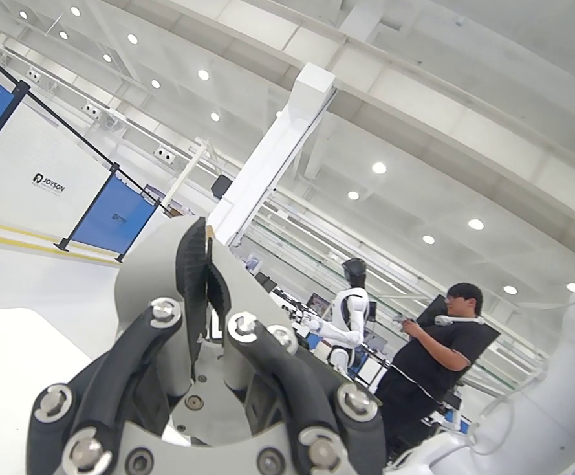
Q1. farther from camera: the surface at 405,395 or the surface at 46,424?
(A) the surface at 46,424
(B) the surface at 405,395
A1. (B) the surface at 405,395

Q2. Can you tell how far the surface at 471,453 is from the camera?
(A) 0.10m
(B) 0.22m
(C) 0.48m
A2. (C) 0.48m

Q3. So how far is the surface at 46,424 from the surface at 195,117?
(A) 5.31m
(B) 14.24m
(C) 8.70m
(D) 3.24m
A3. (C) 8.70m

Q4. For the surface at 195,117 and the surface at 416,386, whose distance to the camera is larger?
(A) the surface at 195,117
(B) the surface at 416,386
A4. (A) the surface at 195,117

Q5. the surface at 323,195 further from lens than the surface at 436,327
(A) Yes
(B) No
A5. (A) Yes

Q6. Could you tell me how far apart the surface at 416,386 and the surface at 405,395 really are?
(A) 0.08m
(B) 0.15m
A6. (A) 0.08m

